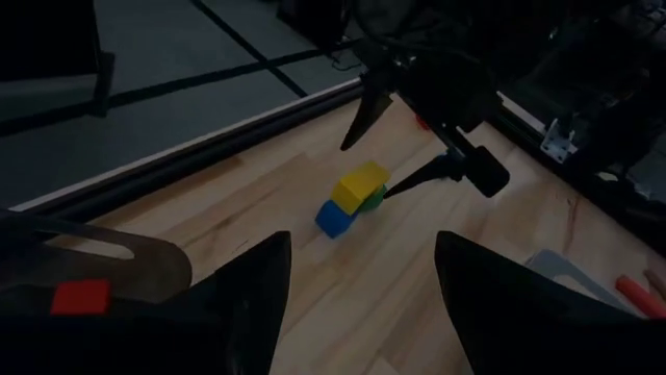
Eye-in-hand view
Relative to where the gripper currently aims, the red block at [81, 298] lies one hundred seventy-one millimetres to the left and eighty-one millimetres down.
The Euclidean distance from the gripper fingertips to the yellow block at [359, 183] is two hundred thirty-one millimetres.
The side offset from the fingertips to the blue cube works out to twelve millimetres to the left.
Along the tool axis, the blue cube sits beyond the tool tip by two hundred nineteen millimetres.
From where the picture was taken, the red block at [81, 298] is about two hundred eleven millimetres away.
